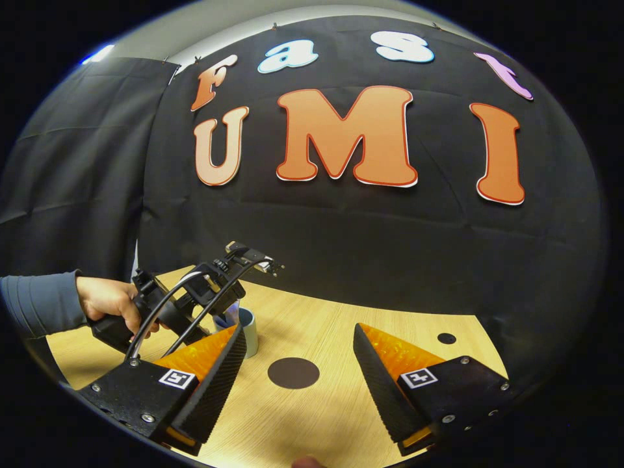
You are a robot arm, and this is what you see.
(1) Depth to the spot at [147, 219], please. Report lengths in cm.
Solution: 72 cm
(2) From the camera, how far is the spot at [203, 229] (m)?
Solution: 0.73 m
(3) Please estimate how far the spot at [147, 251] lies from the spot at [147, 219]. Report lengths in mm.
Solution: 172 mm
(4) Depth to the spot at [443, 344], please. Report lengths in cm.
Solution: 35 cm
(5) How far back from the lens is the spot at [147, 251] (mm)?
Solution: 734 mm
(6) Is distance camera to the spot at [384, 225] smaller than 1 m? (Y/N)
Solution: Y
